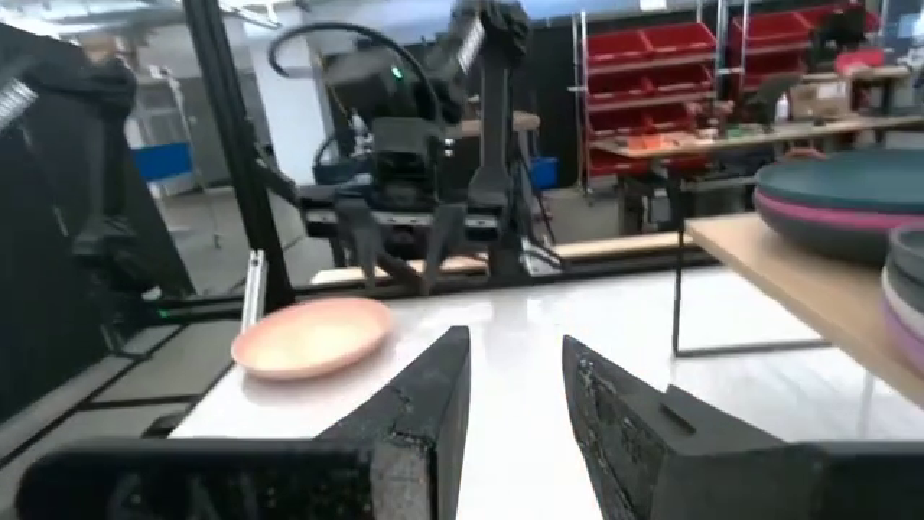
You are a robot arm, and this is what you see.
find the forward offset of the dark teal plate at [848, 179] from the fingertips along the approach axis I'd say 21.2 cm.
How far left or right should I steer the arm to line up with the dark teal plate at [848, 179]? Probably 24.6 cm to the right.
